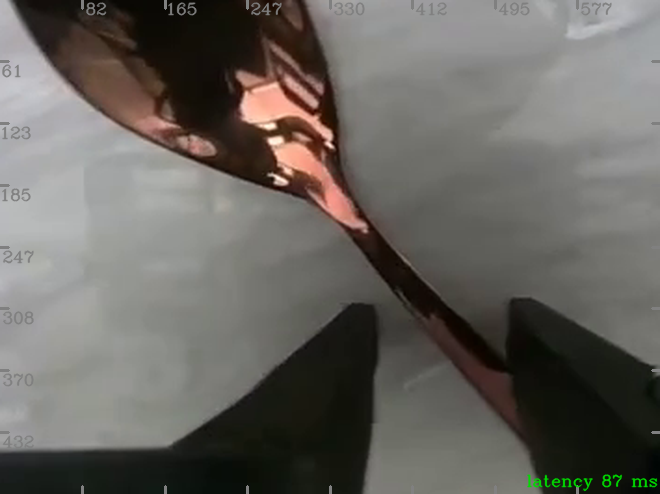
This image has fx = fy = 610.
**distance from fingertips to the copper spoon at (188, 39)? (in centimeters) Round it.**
6

